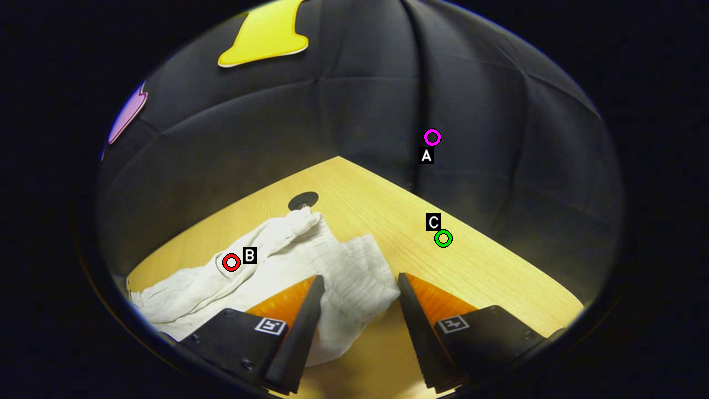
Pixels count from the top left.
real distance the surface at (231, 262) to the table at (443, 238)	9.1 inches
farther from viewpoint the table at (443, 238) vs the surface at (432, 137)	the surface at (432, 137)
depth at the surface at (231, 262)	5.8 inches
